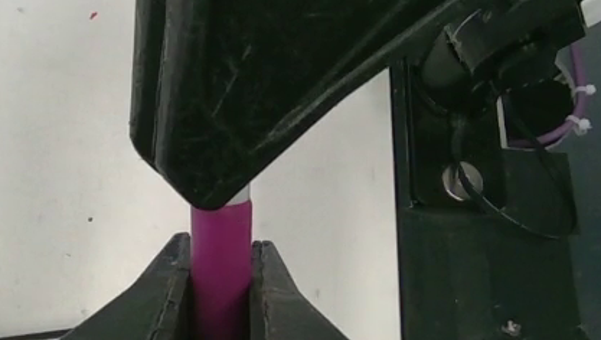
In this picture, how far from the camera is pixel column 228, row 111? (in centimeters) around 9.4 centimeters
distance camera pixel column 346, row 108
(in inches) around 18.7 inches
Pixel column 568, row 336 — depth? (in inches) around 17.3 inches
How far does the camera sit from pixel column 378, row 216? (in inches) around 17.6 inches
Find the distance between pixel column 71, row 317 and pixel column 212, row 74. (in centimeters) around 33.4 centimeters
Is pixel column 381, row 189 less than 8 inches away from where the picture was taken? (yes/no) no
